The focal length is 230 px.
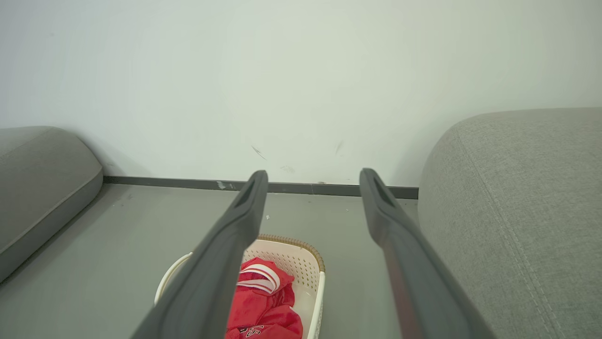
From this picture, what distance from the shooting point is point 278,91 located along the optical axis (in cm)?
55.3

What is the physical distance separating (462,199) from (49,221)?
104.4 centimetres

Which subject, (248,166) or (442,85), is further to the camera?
(248,166)

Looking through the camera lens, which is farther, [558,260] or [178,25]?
[178,25]

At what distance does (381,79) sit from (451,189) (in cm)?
28.2

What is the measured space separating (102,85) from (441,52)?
880 millimetres

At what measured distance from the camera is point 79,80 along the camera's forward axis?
2.178 ft

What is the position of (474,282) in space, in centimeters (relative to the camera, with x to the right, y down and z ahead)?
(18.3, 10.2, 23.9)

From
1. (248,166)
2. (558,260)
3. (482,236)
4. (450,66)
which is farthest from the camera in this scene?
(248,166)

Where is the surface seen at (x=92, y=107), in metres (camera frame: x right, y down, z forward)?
(-0.671, -0.252, 0.721)

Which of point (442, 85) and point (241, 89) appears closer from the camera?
point (442, 85)

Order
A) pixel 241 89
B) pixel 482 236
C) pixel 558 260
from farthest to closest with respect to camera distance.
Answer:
pixel 241 89, pixel 482 236, pixel 558 260

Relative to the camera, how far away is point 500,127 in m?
0.32

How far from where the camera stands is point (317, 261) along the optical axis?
0.42 metres

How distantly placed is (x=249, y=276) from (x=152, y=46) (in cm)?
58.4

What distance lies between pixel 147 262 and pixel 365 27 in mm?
815

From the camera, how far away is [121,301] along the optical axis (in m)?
0.59

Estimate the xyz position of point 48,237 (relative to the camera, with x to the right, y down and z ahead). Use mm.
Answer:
(-792, 160, 687)

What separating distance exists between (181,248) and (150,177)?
0.38 metres

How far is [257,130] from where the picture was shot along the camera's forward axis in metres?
0.64

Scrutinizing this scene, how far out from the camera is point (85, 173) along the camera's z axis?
80.7 centimetres

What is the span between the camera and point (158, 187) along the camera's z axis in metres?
0.96

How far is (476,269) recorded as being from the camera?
0.794 feet
